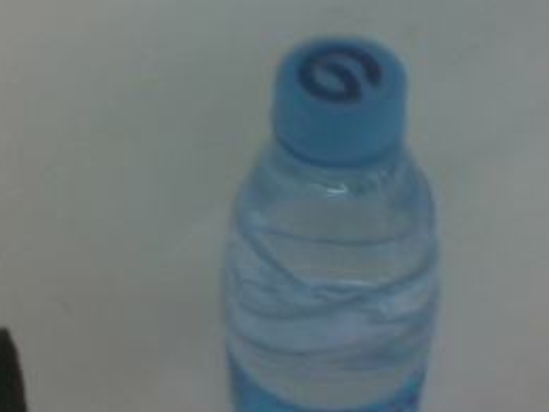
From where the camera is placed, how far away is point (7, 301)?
0.39 metres

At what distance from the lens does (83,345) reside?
375 mm

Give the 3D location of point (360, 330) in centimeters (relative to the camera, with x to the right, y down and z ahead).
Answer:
(2.2, 3.2, 25.2)

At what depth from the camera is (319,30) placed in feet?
1.60

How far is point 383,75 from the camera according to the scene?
214mm

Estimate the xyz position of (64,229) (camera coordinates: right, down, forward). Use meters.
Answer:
(-0.090, 0.010, 0.413)

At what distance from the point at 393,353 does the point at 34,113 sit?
258mm

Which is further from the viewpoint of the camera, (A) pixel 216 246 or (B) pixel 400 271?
(A) pixel 216 246

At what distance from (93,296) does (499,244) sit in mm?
166

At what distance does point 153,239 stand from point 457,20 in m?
0.20

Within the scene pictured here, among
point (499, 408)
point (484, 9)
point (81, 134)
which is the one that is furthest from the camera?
point (484, 9)

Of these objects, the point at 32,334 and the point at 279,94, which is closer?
the point at 279,94

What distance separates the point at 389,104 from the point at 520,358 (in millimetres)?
179

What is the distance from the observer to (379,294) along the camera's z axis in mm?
242

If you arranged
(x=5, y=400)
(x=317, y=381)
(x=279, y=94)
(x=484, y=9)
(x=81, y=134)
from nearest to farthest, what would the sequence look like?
(x=5, y=400), (x=279, y=94), (x=317, y=381), (x=81, y=134), (x=484, y=9)

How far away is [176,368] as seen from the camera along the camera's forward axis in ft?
1.20

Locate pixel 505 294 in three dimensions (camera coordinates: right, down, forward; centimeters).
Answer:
(9.1, 3.5, 37.7)

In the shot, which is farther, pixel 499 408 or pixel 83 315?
pixel 83 315

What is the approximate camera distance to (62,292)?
391 mm

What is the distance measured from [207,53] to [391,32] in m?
0.10

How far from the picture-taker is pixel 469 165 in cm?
42.3

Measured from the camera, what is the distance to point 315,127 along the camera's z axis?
0.21m

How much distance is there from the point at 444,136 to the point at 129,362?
0.571 ft
